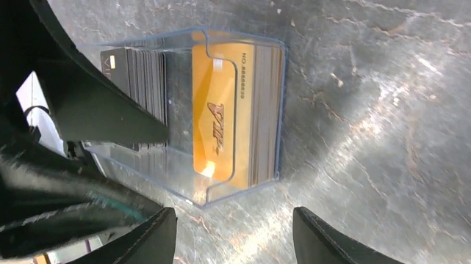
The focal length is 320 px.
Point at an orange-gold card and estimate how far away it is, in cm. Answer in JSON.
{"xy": [222, 96], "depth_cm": 19.3}
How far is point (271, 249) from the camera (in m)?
0.234
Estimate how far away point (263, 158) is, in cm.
20.6
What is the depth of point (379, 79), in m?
0.155
